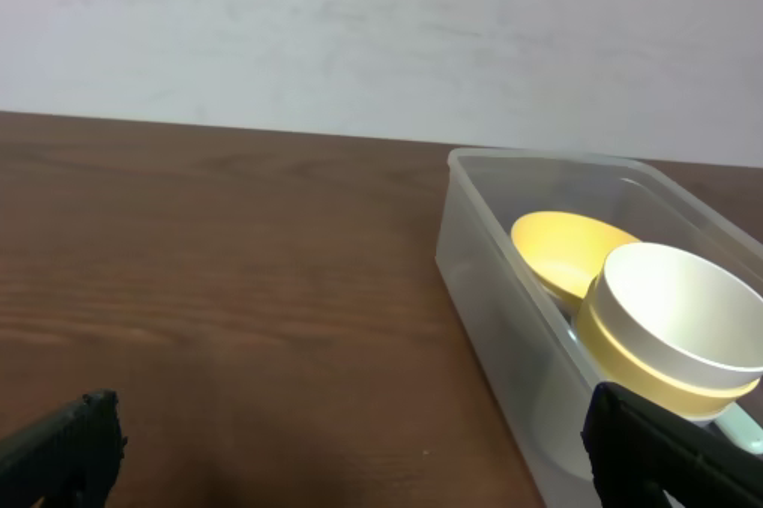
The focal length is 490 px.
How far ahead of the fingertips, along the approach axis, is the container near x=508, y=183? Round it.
0.30m.
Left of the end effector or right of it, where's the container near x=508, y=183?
Right.
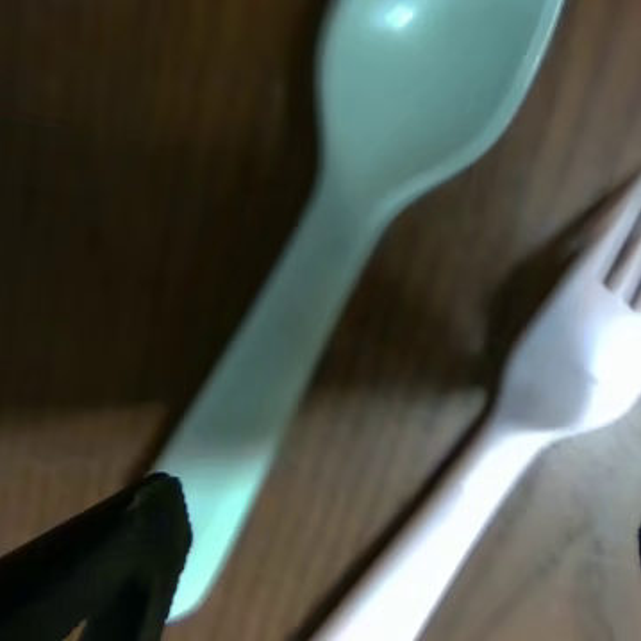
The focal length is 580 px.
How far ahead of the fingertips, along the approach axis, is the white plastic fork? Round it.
0.03m.
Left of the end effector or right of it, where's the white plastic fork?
Right.
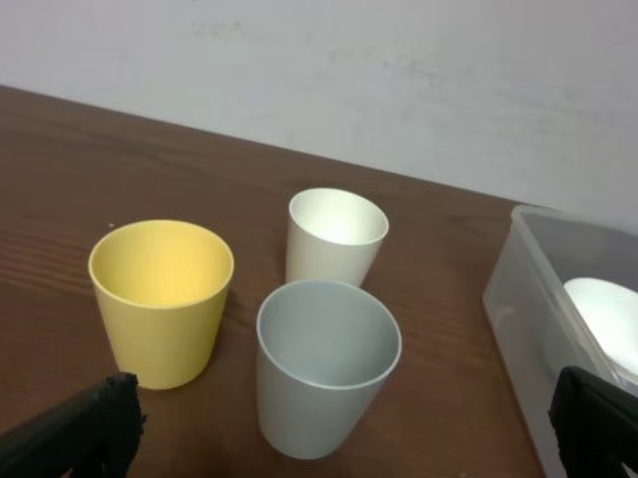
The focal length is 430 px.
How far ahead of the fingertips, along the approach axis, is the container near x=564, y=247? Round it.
0.27m.
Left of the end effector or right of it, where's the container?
Right.
